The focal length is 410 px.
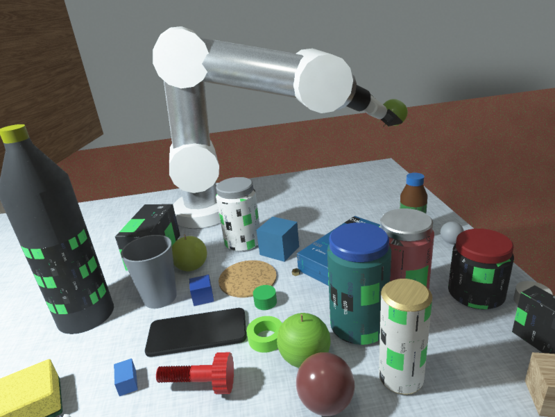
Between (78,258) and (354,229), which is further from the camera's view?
(78,258)

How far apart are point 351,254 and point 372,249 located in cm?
2.6

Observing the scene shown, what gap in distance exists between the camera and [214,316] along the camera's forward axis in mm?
622

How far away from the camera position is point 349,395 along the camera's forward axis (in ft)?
1.460

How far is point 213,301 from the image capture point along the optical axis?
26.13 inches

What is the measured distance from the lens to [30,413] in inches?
18.99

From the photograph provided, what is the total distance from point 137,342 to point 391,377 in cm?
35.9

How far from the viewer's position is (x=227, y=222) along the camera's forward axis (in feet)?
2.495

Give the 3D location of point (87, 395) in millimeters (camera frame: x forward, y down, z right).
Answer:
(524, 239, -242)

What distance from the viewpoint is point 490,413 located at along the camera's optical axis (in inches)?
17.81

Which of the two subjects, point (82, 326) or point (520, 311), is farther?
point (82, 326)

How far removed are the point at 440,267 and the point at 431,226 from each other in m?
0.166

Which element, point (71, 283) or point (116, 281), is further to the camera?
point (116, 281)

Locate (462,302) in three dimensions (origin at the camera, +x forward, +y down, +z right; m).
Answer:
(0.600, 0.138, 0.270)

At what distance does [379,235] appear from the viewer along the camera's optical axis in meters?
0.517

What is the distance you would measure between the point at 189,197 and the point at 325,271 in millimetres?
367

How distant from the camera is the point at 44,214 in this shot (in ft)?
1.772

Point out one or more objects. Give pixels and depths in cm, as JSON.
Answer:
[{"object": "jar", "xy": [357, 281], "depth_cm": 50.2}, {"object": "block", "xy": [278, 238], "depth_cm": 72.9}]
